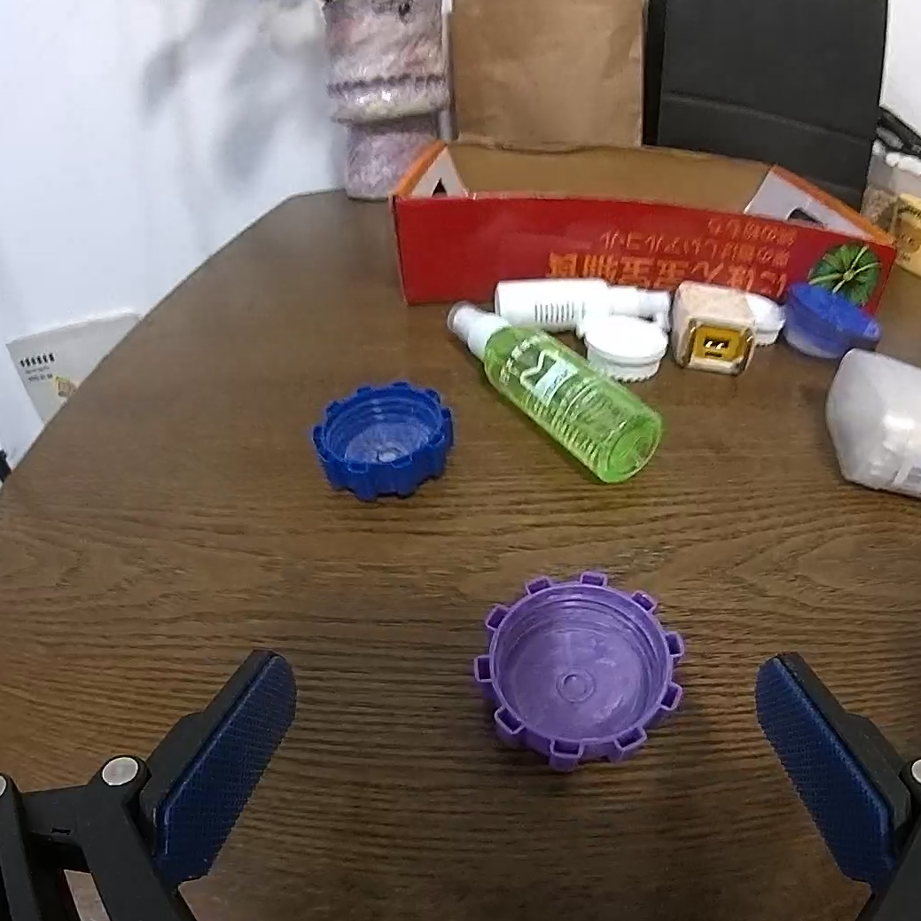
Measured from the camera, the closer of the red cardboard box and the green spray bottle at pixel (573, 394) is the green spray bottle.
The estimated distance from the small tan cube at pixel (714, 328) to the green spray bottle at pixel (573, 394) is 4.1 inches.
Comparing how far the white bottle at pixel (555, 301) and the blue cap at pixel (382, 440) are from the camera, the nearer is the blue cap.
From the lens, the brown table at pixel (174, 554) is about 7.1 inches away.
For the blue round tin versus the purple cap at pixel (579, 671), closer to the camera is the purple cap.
